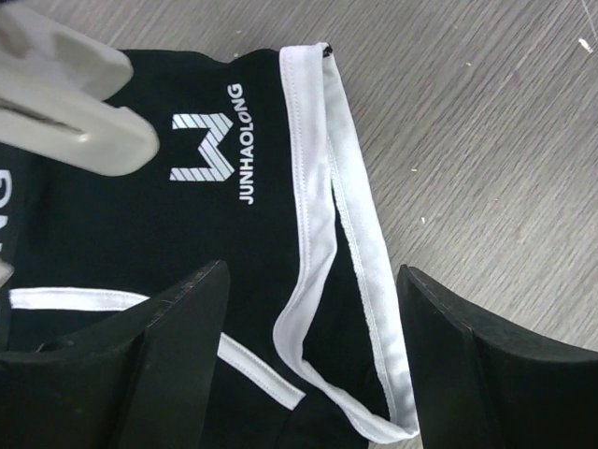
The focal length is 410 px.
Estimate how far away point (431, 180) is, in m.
0.186
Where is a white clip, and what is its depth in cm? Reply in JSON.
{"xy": [21, 77], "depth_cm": 5.9}
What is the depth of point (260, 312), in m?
0.182
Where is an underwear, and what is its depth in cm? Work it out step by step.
Pixel: (249, 195)
Opposite edges: (1, 257), (384, 244)
Apparent size = √((384 - 1)² + (257 - 244)²) = 383 px
True size ≈ 17.9 cm
Distance = focal length · true size / apparent size = 410 · 17.9 / 383 = 19.2 cm
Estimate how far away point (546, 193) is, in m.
0.182
